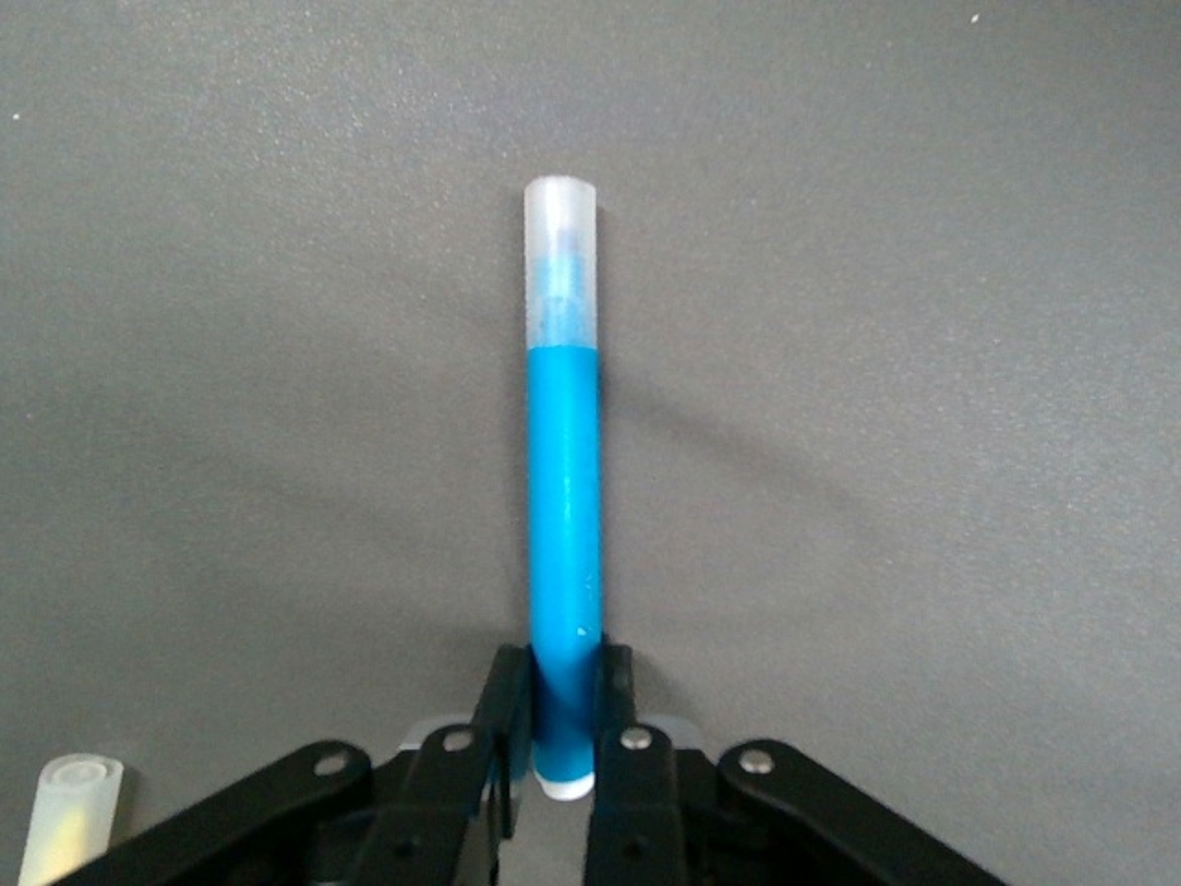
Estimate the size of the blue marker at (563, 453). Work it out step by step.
Real size ≈ 13.3 cm
Opposite edges: (561, 177), (567, 799)
Size in the image = √((567 − 561)² + (799 − 177)²) = 622 px
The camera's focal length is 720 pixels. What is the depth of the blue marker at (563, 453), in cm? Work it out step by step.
Depth = focal length × real size / size in the image = 720 × 13.3 / 622 = 15.4 cm
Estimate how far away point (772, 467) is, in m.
0.16
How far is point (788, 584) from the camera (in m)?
0.16
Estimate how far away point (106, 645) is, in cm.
16.5
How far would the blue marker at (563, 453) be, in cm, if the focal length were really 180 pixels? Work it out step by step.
Depth = focal length × real size / size in the image = 180 × 13.3 / 622 = 3.8 cm
